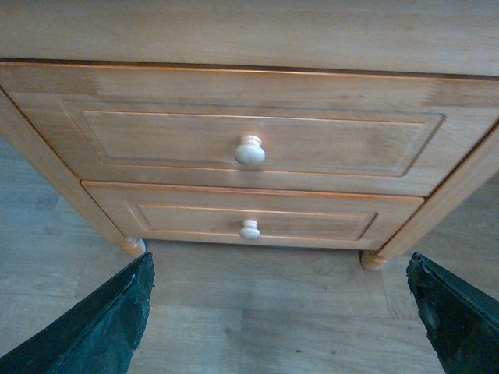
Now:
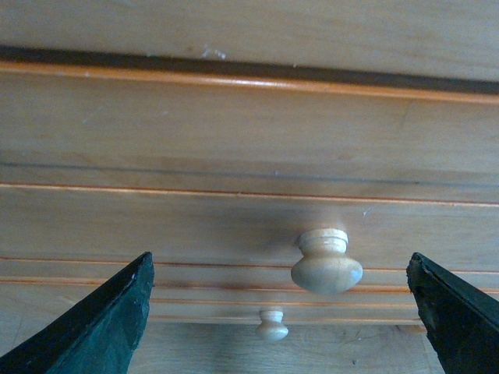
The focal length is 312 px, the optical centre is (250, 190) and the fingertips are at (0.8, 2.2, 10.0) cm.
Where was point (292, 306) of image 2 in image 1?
[261, 214]
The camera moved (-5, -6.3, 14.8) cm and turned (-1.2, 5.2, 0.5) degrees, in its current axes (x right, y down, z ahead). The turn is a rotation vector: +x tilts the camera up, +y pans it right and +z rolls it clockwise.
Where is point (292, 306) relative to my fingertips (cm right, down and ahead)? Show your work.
Same point in image 1: (261, 214)
Lens distortion: small
Without the rotation = (261, 214) rotated by (1.2, -5.2, -0.5) degrees = (233, 207)
Parallax in y = 207 - 306 = -99 px
Pixels from centre = 207 - 190 = 17 px
Depth = (focal length * move down - pixels from centre * move ahead) / parallax = (312 * (-6.3) - 17 * 14.8) / (-99) = (-1965.6 - 251.6) / (-99) = -2217.2 / (-99) = 22.4 cm
Right of the camera = (x - centre x) * depth / focal length = (292 - 250) * 22.4 / 312 = 3.0 cm
Down from the camera = (y - centre y) * depth / focal length = (306 - 190) * 22.4 / 312 = 8.3 cm
Offset = (right, down, depth) - fingertips = (3.0, 8.3, 22.4) - (0.8, 2.2, 10.0) = (2.2, 6.1, 12.4) cm
Is that point where the fingertips would close? no
